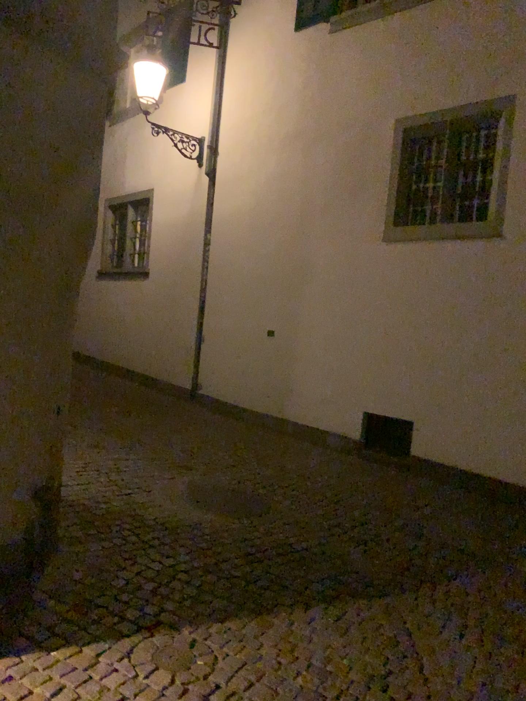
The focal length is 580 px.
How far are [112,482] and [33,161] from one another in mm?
2646

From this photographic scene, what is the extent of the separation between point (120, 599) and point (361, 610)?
130 centimetres

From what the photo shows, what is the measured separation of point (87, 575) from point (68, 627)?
0.49 meters

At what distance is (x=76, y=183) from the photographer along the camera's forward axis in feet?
10.6

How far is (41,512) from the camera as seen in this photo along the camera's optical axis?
3.22 m

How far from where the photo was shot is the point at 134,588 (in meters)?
3.12

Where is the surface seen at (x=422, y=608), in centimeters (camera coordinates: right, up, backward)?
(91, -151, -332)

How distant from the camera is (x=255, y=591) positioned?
3273 mm

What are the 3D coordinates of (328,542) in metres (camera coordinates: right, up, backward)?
(0.47, -1.41, -4.11)

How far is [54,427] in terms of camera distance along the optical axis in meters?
3.25

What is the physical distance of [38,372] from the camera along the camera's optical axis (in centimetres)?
315

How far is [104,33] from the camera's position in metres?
3.32

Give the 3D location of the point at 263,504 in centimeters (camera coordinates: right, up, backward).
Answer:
(1, -132, -477)

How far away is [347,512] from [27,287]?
3081mm

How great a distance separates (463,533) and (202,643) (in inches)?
98.5

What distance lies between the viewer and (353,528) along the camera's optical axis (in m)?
4.42

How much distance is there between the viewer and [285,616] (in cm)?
305
